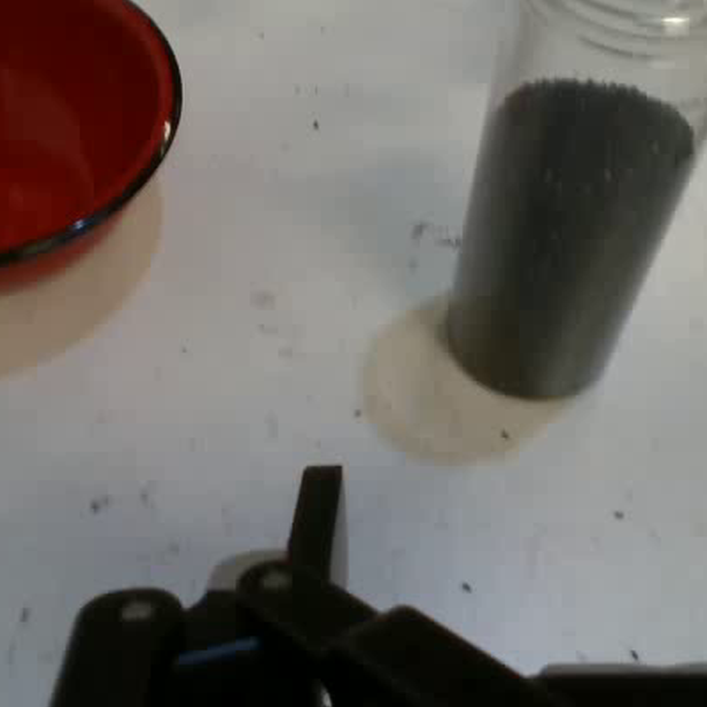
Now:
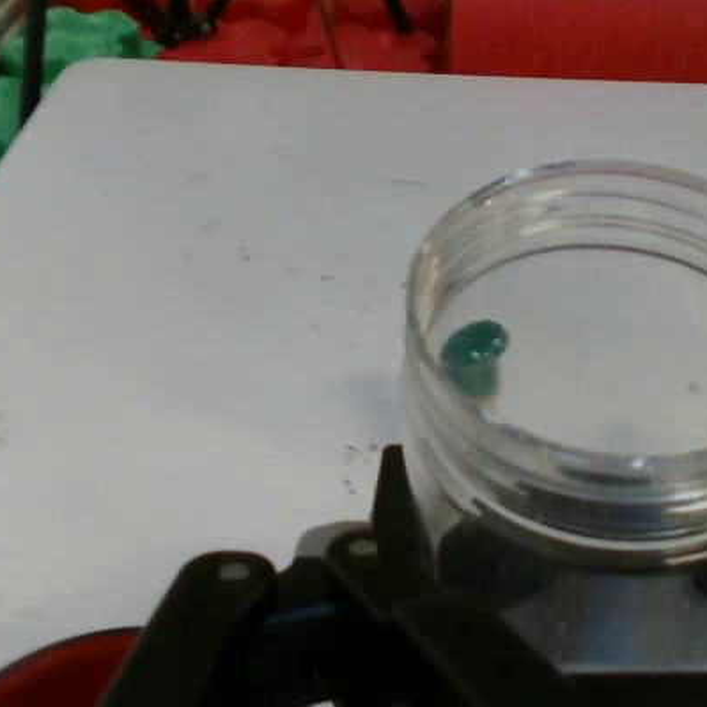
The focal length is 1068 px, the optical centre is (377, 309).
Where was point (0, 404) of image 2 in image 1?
out of view
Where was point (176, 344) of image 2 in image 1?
out of view
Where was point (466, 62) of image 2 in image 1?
out of view
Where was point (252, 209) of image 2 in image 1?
out of view
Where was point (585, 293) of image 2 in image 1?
out of view
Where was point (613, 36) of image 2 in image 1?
out of view
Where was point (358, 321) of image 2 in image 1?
out of view
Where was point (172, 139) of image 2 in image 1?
out of view
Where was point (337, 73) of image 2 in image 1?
out of view
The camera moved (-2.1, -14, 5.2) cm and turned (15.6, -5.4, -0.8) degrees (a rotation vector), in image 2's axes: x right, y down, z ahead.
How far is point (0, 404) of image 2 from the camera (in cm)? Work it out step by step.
Match in image 1: out of view, so can't triangulate
Depth by eye ≈ 58.9 cm
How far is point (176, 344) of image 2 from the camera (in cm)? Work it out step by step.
Match in image 1: out of view, so can't triangulate
Depth by eye ≈ 62.6 cm
